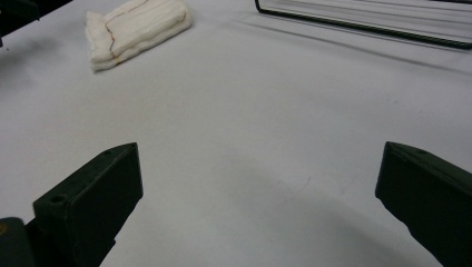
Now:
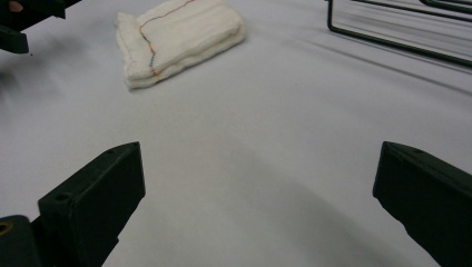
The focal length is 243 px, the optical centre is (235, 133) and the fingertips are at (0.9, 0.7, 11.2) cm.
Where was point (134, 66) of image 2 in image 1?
[97, 51]
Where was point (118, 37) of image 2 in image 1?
[86, 32]
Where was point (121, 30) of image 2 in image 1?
[89, 26]
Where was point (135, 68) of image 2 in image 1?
[97, 52]
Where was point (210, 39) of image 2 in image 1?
[160, 25]
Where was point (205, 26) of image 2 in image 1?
[157, 15]
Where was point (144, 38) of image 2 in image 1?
[108, 30]
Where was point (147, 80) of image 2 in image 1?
[108, 62]
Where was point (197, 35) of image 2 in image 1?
[150, 23]
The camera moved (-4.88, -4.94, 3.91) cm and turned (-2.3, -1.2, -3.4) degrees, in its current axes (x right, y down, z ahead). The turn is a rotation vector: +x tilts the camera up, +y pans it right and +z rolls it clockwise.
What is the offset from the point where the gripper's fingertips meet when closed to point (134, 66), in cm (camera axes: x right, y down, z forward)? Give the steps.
Same point in image 1: (97, 51)
Lens distortion: small
Without the rotation = (97, 51) rotated by (2.3, 1.2, 3.4) degrees = (107, 33)
Parallax in y = 33 - 66 = -33 px
Pixels from centre = 33 - 133 = -100 px
Depth = (focal length * move down - pixels from centre * move ahead) / parallax = (243 * (-4.94) - (-100) * 3.91) / (-33) = (-1200.42 - (-391)) / (-33) = -809.42 / (-33) = 24.5 cm
Right of the camera = (x - centre x) * depth / focal length = (134 - 235) * 24.5 / 243 = -10.2 cm
Down from the camera = (y - centre y) * depth / focal length = (66 - 133) * 24.5 / 243 = -6.8 cm
Offset = (right, down, depth) - fingertips = (-10.2, -6.8, 24.5) - (0.9, 0.7, 11.2) = (-11.1, -7.5, 13.3) cm
Between the fingers? no
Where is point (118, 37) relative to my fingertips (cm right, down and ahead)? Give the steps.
Same point in image 1: (86, 32)
Lens distortion: small
Without the rotation = (86, 32) rotated by (2.3, 1.2, 3.4) degrees = (97, 13)
Parallax in y = 13 - 37 = -24 px
Pixels from centre = 13 - 133 = -120 px
Depth = (focal length * move down - pixels from centre * move ahead) / parallax = (243 * (-4.94) - (-120) * 3.91) / (-24) = (-1200.42 - (-469.2)) / (-24) = -731.22 / (-24) = 30.5 cm
Right of the camera ~ -14.8 cm
Down from the camera ~ -12.2 cm
Offset = (right, down, depth) - fingertips = (-14.8, -12.2, 30.5) - (0.9, 0.7, 11.2) = (-15.7, -12.9, 19.3) cm
Between the fingers? no
